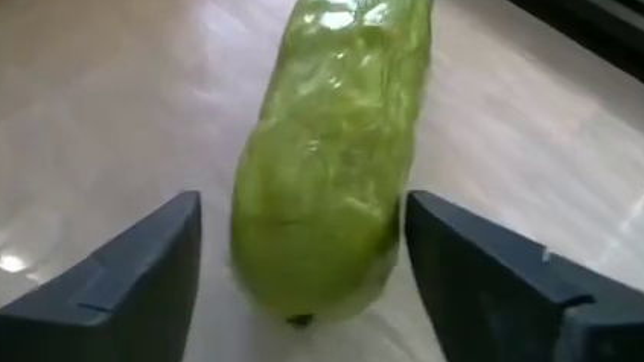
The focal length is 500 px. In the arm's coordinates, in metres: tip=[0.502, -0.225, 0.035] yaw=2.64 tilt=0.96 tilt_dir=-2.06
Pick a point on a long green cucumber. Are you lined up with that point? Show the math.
Long green cucumber: pixel (337, 105)
Going straight down, the gripper lands at: (312, 211)
Offset right in the image ≈ 0.006 m
Offset up in the image ≈ 0.023 m
Image right, in the arm's axes = (cos(yaw), sin(yaw)) = (cos(2.64), sin(2.64)) = (-0.877, 0.481)
Image up, in the arm's axes = (-sin(yaw), cos(yaw)) = (-0.481, -0.877)
Move = offset right × image right + offset up × image up = 0.006 × (-0.877, 0.481) + 0.023 × (-0.481, -0.877) = (-0.016, -0.017) m
Target = tip + move = (0.502, -0.225) + (-0.016, -0.017) = (0.486, -0.242) m
Length of the move = √((-0.016)² + (-0.017)²) = 0.023 m
Lined up (within 0.02 m)? 0.023 ≥ 0.02, so no
